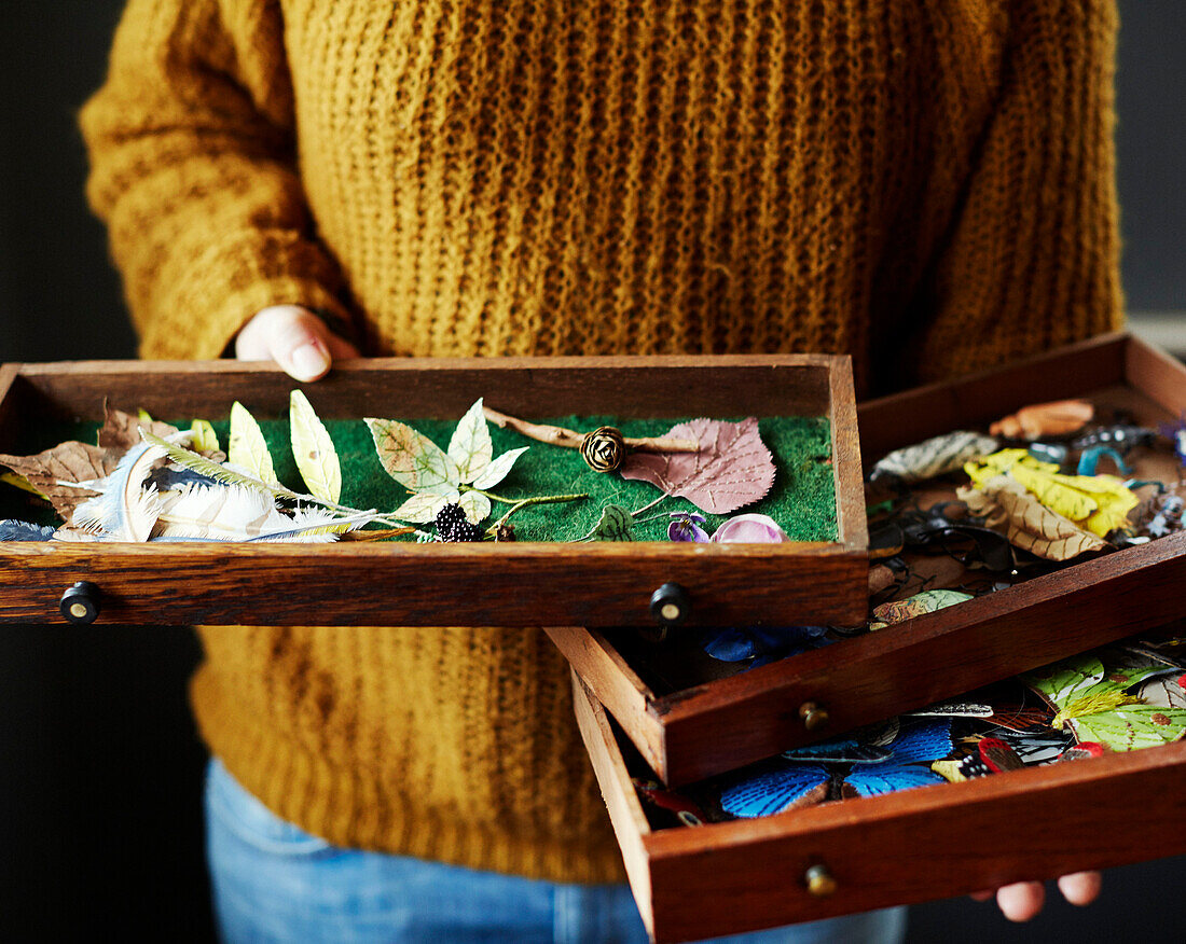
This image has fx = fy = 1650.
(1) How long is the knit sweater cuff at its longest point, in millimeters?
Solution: 101 mm
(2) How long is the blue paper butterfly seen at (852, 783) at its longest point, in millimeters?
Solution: 97 mm
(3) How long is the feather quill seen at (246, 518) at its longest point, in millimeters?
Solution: 88 mm
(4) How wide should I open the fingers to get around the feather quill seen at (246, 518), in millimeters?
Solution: 22 mm
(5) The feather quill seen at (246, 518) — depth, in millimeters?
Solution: 708 mm
